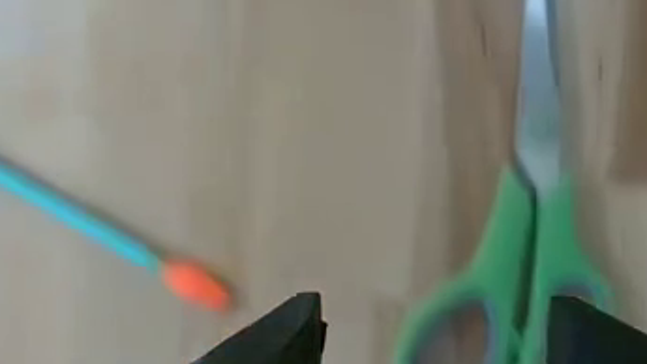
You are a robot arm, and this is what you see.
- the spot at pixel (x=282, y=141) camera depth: 22 centimeters
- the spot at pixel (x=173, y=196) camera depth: 23 centimeters
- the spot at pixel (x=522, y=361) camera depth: 20 centimeters
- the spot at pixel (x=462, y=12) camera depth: 21 centimeters
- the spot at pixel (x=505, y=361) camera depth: 20 centimeters
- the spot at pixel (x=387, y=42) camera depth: 22 centimeters
